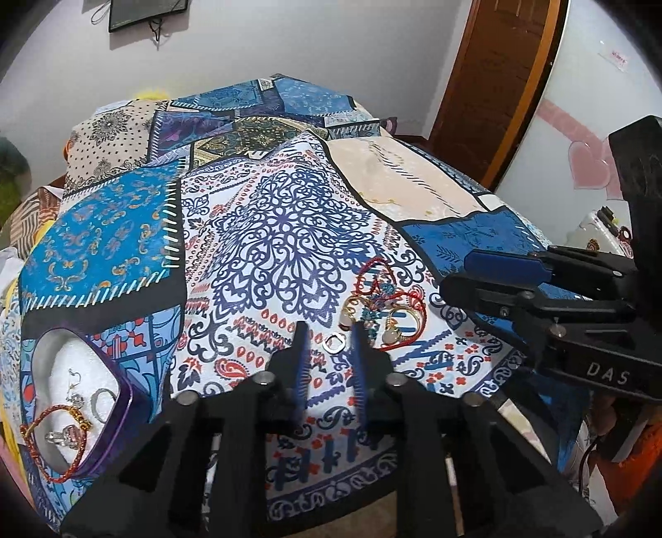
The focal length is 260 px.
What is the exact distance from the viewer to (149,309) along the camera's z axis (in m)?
0.148

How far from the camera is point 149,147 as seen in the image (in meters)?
0.379

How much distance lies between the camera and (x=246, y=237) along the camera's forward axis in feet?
0.487

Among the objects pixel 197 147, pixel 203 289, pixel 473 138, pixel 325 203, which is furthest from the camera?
pixel 473 138

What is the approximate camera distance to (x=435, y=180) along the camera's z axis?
0.283 metres

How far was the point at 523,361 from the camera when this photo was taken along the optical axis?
0.095m

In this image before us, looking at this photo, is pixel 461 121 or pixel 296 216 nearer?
pixel 296 216

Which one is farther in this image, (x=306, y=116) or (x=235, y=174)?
(x=306, y=116)

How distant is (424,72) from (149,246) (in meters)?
2.129

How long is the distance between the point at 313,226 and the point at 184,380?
11.7cm

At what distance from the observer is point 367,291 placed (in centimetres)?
13.9

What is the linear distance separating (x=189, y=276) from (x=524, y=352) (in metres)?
0.220

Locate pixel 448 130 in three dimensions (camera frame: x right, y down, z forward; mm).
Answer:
(947, -1110, 1700)

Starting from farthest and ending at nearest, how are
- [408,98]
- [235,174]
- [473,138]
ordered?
1. [408,98]
2. [473,138]
3. [235,174]

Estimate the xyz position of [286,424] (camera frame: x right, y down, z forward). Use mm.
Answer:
(-14, 47, 65)

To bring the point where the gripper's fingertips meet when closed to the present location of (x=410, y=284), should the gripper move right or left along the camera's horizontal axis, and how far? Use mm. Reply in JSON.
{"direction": "right", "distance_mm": 47}

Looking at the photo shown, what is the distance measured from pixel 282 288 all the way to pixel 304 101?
0.627 metres

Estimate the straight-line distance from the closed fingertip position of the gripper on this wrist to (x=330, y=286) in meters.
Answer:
0.025

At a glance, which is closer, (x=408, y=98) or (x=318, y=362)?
(x=318, y=362)

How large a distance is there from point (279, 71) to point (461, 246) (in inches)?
57.24

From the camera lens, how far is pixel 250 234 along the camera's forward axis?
14.9 centimetres

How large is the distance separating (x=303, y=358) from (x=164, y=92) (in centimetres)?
145.3

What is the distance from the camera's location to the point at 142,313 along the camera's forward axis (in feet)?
0.476

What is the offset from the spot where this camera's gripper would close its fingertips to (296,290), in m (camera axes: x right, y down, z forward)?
(-0.018, -0.022, 0.001)

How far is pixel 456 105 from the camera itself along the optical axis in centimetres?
152.8

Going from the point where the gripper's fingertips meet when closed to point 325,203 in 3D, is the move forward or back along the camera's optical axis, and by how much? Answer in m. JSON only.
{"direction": "forward", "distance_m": 0.052}

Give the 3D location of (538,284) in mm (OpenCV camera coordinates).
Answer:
(118, 10, 110)
